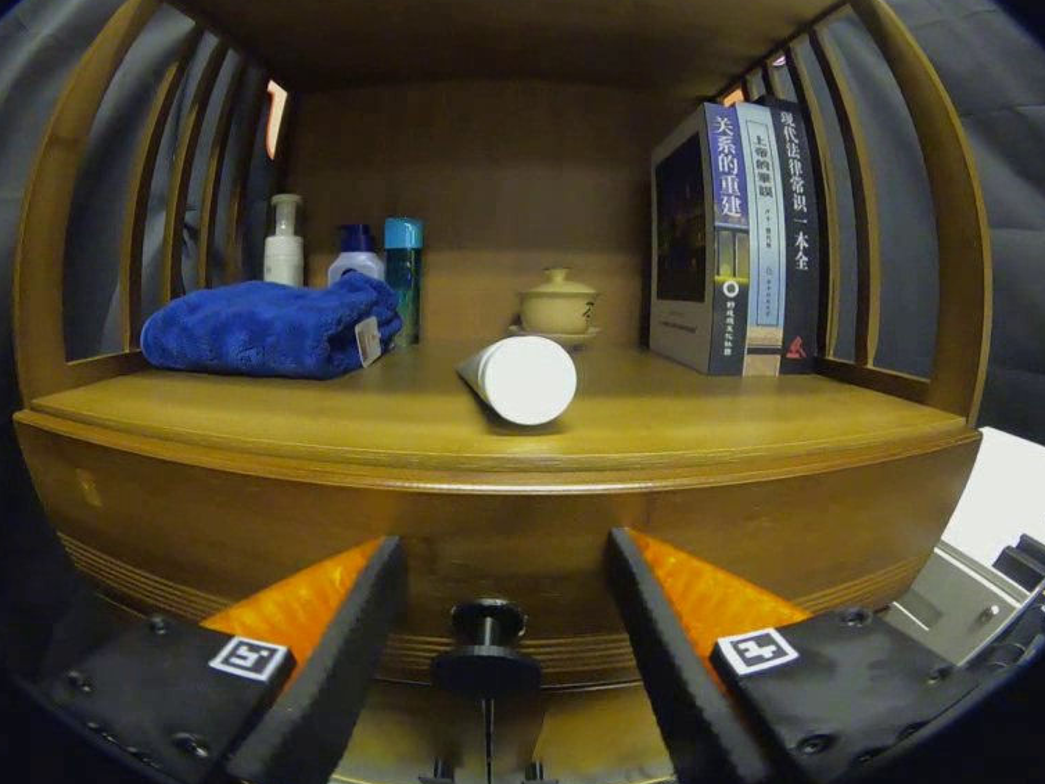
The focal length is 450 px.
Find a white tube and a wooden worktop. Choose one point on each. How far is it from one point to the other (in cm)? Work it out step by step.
White tube: pixel (521, 378), depth ≈ 19.5 cm
Wooden worktop: pixel (718, 423), depth ≈ 20.7 cm
Gap in the image plane ≈ 10.1 cm
Depth gap = 20.7 - 19.5 = 1.2 cm
Total distance = √(gap in the image plane² + depth gap²) = √(10.1² + 1.2²) = 10.2 cm
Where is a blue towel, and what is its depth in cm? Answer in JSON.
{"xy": [268, 328], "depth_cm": 29.3}
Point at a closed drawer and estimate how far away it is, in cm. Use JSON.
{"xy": [496, 540], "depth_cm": 15.6}
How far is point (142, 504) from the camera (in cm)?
15.9
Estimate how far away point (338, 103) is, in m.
0.512
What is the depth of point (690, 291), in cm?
38.2
